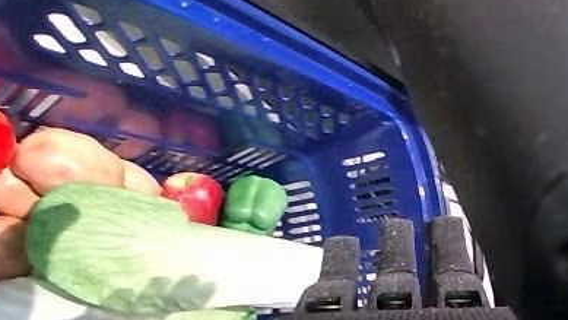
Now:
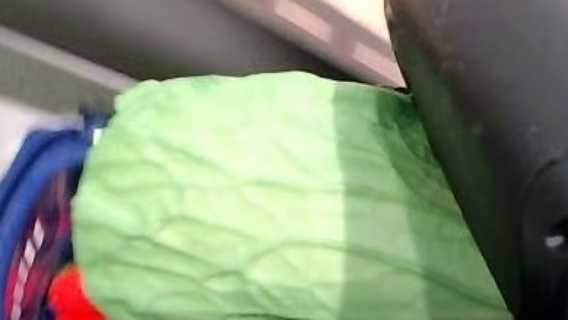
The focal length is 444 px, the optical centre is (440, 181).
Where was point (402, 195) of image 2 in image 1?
out of view
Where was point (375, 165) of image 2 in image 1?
out of view
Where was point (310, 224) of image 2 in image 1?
out of view
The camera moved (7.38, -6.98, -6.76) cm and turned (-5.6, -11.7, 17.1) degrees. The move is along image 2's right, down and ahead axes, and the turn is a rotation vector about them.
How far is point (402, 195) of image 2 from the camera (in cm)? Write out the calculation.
In image 1: out of view, so can't triangulate
Depth by eye ≈ 8.8 cm
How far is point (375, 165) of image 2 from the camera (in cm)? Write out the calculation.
In image 1: out of view, so can't triangulate
Depth by eye ≈ 9.1 cm
